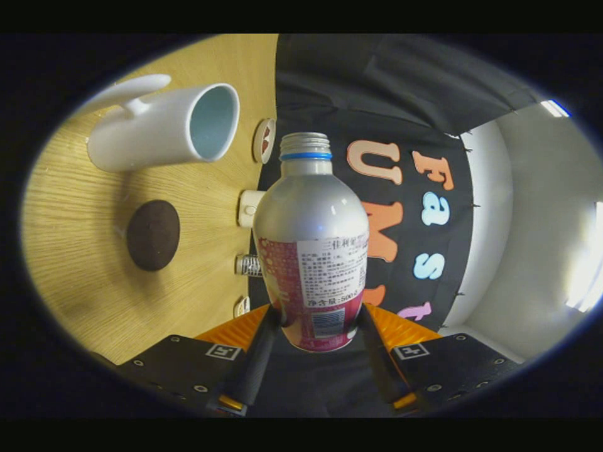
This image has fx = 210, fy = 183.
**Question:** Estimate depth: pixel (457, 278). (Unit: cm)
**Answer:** ~93.4 cm

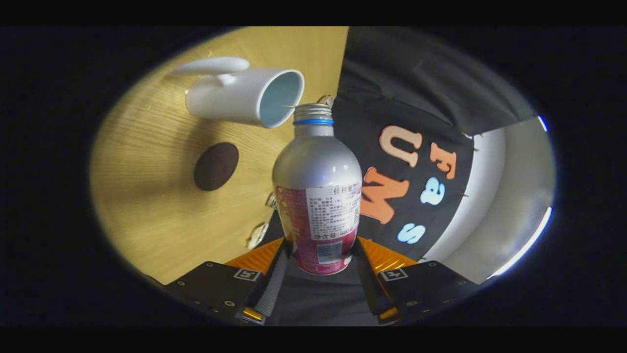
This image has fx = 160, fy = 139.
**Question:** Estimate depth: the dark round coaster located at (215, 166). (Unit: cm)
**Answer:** ~24.4 cm

